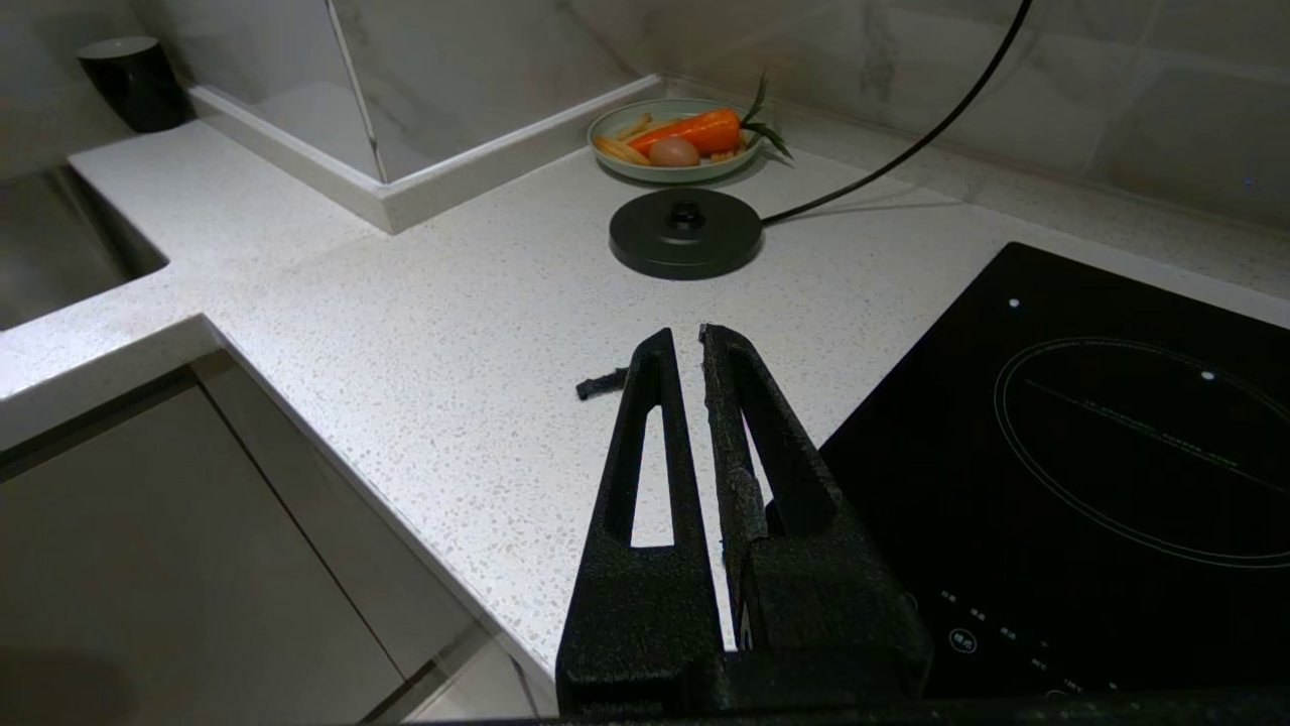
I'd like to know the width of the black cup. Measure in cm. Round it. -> It's about 9 cm across.
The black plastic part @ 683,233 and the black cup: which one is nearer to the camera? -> The black plastic part is closer.
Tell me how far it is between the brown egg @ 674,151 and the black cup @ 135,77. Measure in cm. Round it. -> I get 68 cm.
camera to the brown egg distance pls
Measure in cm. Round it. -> It's 67 cm away.
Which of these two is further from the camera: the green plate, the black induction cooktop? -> Farther: the green plate
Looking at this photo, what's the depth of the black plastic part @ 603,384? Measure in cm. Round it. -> That's 46 cm.
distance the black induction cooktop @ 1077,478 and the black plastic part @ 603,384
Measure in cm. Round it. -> Best guess: 30 cm.
